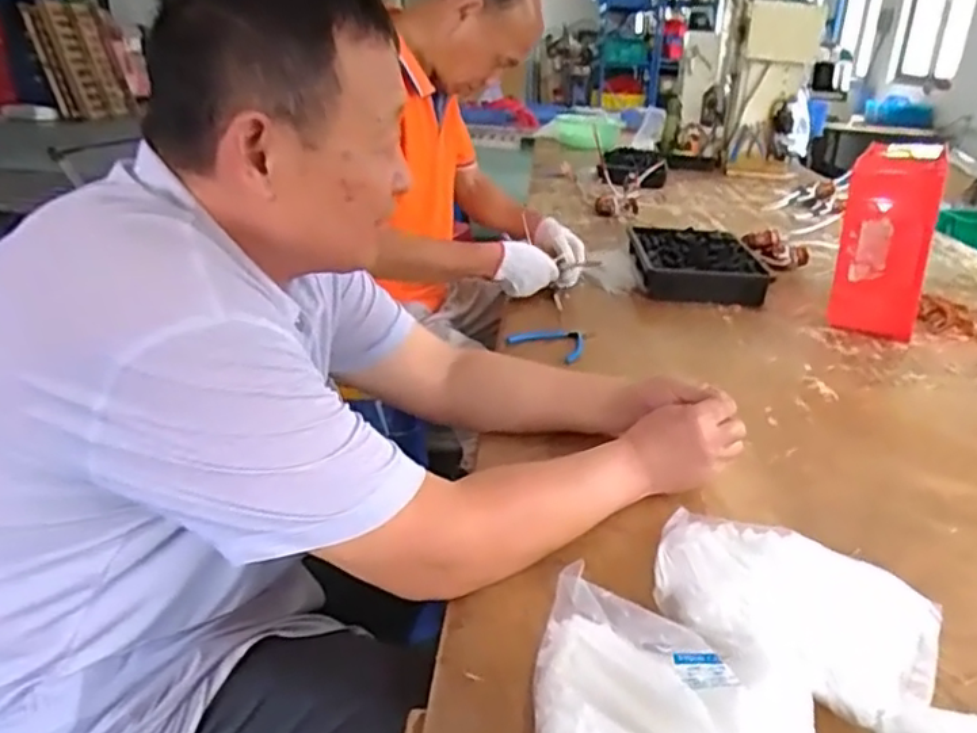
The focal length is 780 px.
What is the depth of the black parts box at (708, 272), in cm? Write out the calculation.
Edges: (634, 265), (771, 275)
Real span ≈ 28.0 cm
Span in the image = √((771 − 634)² + (275 − 265)²) = 137 px
Depth = focal length × real span ÷ span in the image = 780 × 28.0 ÷ 137 = 159.4 cm
